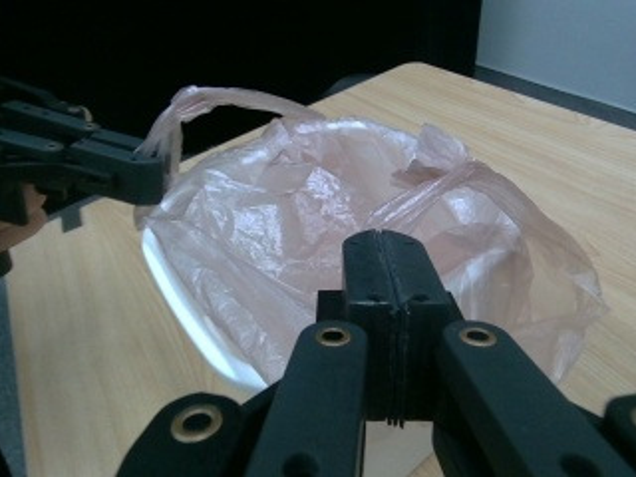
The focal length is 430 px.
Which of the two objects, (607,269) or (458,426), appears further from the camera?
(607,269)

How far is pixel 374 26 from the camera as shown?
1.39m

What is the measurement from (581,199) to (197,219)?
34.2 centimetres

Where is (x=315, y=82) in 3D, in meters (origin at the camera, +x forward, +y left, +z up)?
(1.386, 0.008, 0.501)

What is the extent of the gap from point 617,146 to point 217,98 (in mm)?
408

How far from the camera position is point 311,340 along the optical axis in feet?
0.23

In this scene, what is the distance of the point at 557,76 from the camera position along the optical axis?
148.9 centimetres

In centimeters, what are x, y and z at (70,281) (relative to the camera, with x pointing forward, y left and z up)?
(41.8, 23.3, -4.0)

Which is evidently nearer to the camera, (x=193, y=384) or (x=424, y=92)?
(x=193, y=384)

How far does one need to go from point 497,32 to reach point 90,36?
1.35 metres

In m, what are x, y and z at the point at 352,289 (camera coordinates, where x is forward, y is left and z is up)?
(0.084, -0.007, -0.010)

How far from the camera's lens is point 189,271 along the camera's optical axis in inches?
6.36

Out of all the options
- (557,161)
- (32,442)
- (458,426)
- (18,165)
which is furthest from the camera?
(557,161)

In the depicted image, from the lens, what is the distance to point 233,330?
12.9cm

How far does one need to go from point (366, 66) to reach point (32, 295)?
1314 millimetres

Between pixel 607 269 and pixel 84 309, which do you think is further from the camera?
pixel 84 309

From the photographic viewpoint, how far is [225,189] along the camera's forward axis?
0.625 ft

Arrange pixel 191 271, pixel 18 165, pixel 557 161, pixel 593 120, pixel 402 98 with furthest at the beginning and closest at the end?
pixel 402 98 → pixel 593 120 → pixel 557 161 → pixel 18 165 → pixel 191 271

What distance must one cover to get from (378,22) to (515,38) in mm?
541

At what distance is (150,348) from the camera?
0.34 metres

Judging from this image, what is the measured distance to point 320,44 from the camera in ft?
4.34

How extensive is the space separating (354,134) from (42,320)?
1.101 ft

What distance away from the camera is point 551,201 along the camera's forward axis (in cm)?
37.7
